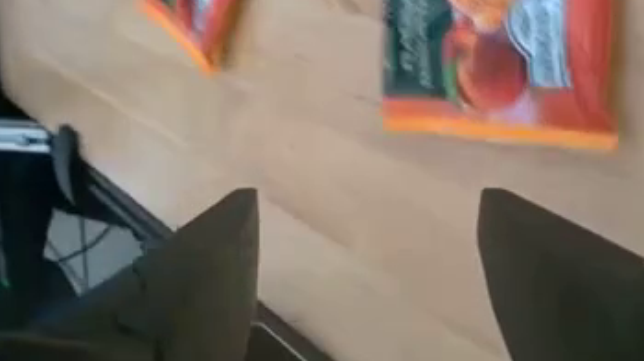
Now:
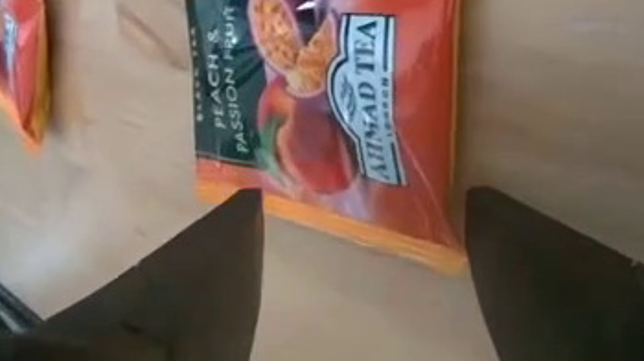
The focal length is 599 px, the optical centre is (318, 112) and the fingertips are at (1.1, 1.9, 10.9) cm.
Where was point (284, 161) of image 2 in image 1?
[463, 87]
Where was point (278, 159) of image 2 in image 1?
[458, 86]
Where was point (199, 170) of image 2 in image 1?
[384, 103]
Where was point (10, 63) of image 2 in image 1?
[200, 6]
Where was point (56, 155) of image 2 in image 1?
[221, 83]
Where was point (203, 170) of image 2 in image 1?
[387, 104]
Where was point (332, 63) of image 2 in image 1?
[512, 5]
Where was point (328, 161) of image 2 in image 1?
[502, 81]
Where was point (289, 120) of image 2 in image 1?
[471, 53]
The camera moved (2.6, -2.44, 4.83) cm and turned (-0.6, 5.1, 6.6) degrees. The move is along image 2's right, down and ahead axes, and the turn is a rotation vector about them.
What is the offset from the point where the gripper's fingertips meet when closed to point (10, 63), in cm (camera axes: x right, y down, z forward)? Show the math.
In image 1: (200, 6)
Lens distortion: small
Without the rotation = (200, 6) rotated by (0.6, -5.1, -6.6) degrees = (131, 15)
Shift in x = 131 - 10 = 121 px
Pixels from centre = 131 - 318 = -187 px
Depth = (focal length * move right - pixels from centre * move ahead) / shift = (599 * 2.6 - (-187) * 4.83) / 121 = (1557.4 - (-903.21)) / 121 = 2460.61 / 121 = 20.3 cm
Right of the camera = (x - centre x) * depth / focal length = (10 - 318) * 20.3 / 599 = -10.4 cm
Down from the camera = (y - centre y) * depth / focal length = (63 - 112) * 20.3 / 599 = -1.7 cm
Offset = (right, down, depth) - fingertips = (-10.4, -1.7, 20.3) - (1.1, 1.9, 10.9) = (-11.5, -3.6, 9.4) cm
Between the fingers? no
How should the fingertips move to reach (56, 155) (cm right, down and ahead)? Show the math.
In image 1: (221, 83)
Lens distortion: small
Without the rotation = (221, 83) rotated by (0.6, -5.1, -6.6) degrees = (162, 91)
Shift in x = 162 - 56 = 106 px
Pixels from centre = 162 - 318 = -156 px
Depth = (focal length * move right - pixels from centre * move ahead) / shift = (599 * 2.6 - (-156) * 4.83) / 106 = (1557.4 - (-753.48)) / 106 = 2310.88 / 106 = 21.8 cm
Right of the camera = (x - centre x) * depth / focal length = (56 - 318) * 21.8 / 599 = -9.5 cm
Down from the camera = (y - centre y) * depth / focal length = (155 - 112) * 21.8 / 599 = 1.6 cm
Offset = (right, down, depth) - fingertips = (-9.5, 1.6, 21.8) - (1.1, 1.9, 10.9) = (-10.6, -0.3, 10.9) cm
Between the fingers? no
